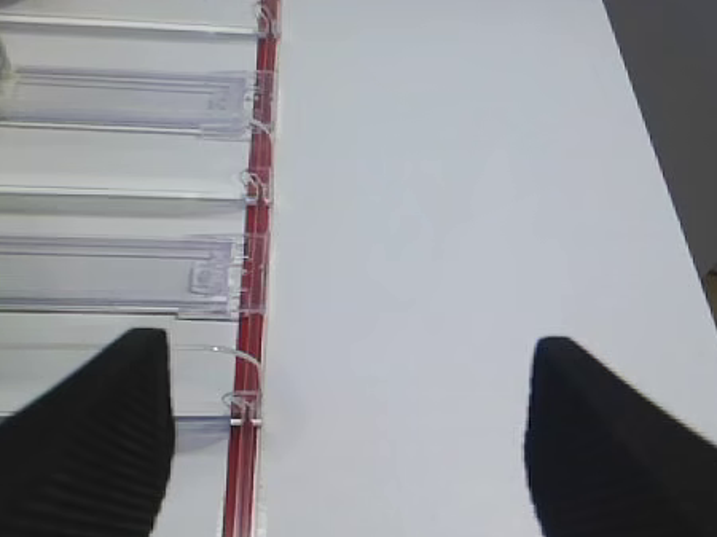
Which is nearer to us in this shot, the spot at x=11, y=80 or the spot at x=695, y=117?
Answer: the spot at x=11, y=80
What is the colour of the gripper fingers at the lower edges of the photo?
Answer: Black
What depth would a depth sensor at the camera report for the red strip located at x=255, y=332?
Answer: 32 cm
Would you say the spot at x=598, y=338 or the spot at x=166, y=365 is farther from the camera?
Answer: the spot at x=598, y=338
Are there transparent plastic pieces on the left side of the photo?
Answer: Yes, there are.
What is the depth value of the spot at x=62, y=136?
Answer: 37 cm
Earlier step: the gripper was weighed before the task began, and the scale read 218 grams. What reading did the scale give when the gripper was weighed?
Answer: 218 grams
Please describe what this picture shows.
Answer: The picture shows a pale, flat surface with a row of clear plastic pieces and a long strip on the left, and two dark gripper fingers at the lower edges.
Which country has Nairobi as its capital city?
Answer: Nairobi is the capital city of Kenya.
